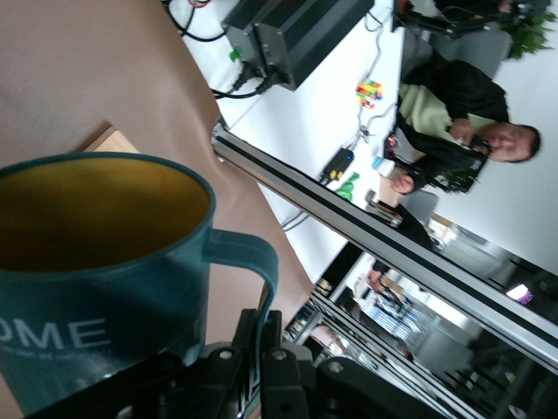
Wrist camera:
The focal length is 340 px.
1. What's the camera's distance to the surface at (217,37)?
Around 54.4 cm.
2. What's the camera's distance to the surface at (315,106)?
Around 88.2 cm.
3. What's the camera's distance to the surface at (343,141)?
Around 111.9 cm.
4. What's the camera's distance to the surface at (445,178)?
Around 180.2 cm.
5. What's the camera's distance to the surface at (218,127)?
Around 61.8 cm.
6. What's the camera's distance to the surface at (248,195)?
Around 82.9 cm.
